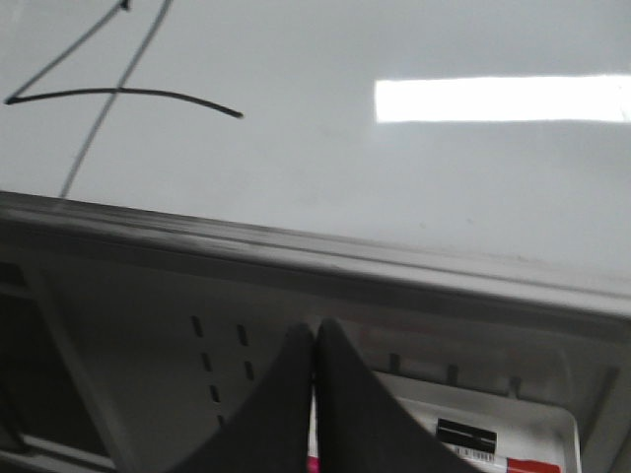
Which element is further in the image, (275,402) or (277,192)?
(277,192)

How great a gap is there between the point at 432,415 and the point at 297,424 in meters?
0.302

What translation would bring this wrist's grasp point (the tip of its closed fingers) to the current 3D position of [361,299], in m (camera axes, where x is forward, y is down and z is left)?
(0.152, 0.009, -0.023)

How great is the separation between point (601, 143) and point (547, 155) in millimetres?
24

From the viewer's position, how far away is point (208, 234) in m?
0.265

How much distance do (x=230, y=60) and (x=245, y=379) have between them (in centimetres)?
25.9

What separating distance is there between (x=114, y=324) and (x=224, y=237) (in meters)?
0.209

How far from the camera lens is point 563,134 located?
0.237 m

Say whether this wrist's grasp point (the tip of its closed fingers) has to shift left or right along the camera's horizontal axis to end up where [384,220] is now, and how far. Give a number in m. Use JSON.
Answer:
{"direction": "right", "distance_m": 0.032}

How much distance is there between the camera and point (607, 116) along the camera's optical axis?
0.769ft

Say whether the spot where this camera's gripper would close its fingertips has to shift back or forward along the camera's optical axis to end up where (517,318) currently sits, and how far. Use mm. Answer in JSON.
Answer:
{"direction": "forward", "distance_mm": 112}

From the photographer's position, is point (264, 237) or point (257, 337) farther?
point (257, 337)

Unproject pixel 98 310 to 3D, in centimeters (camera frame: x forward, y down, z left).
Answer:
(40.8, 7.1, 18.6)

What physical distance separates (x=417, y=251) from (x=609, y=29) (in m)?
0.147

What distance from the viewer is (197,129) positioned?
287 mm

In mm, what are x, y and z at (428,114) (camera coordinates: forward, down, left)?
(256, -59, -57)

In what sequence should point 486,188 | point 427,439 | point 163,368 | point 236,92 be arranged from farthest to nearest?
1. point 163,368
2. point 236,92
3. point 486,188
4. point 427,439

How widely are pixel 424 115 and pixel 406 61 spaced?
34mm

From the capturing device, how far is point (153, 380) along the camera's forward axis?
45.1cm

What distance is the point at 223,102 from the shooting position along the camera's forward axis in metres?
0.287

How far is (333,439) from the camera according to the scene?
7.6 centimetres

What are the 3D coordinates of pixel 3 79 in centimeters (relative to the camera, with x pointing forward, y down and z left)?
(33.2, -10.0, 21.6)

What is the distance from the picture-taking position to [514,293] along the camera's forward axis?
223mm

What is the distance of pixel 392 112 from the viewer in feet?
0.855

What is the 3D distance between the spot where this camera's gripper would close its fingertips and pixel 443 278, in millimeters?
129

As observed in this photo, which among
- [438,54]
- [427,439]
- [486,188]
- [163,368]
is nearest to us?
[427,439]

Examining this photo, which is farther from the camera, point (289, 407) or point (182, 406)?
point (182, 406)
